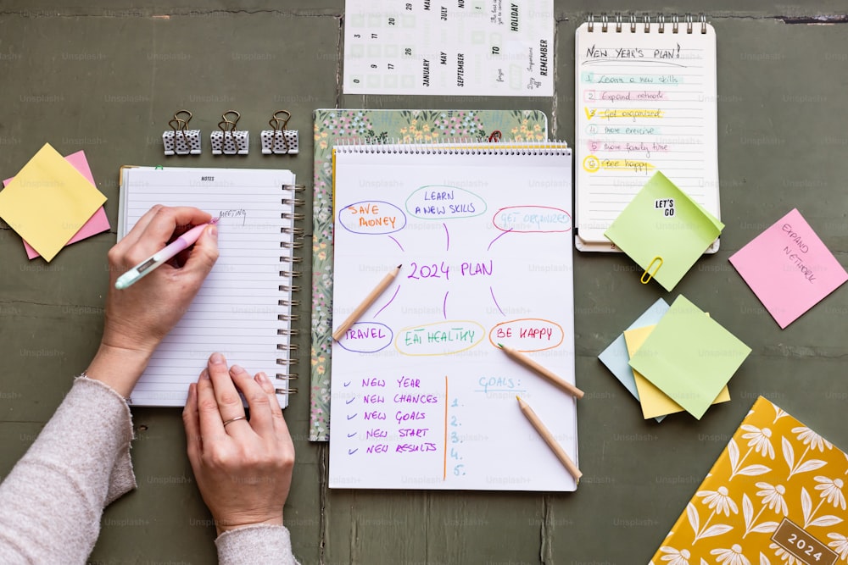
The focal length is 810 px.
- Depth estimate for the lined notepad page at pixel (234, 279), please.
- 67.7 centimeters
- From the camera, how far is the floral patterned notebook cover at pixel (322, 200)?
- 69.2 centimeters
- Distance from the green sticky note at pixel (689, 357) to the let's go sticky note at pixel (664, 230)?
- 10.7 centimeters
- please estimate depth for the green sticky note at pixel (689, 357)
- 67.5 centimeters
